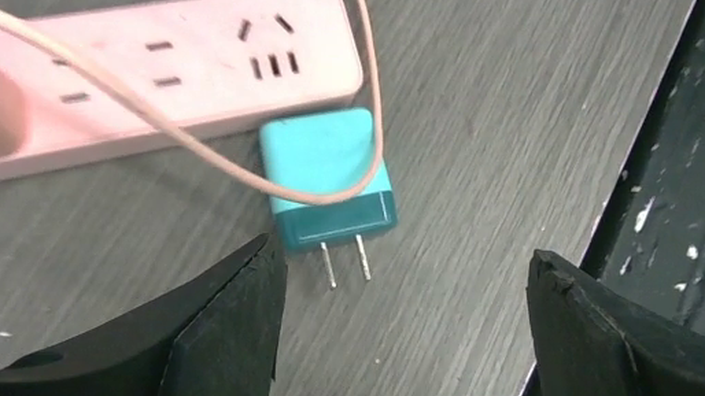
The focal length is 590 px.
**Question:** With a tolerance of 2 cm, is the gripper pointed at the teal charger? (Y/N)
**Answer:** N

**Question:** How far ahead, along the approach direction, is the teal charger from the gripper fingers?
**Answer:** 6.1 cm

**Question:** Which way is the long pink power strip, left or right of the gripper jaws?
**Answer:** Left

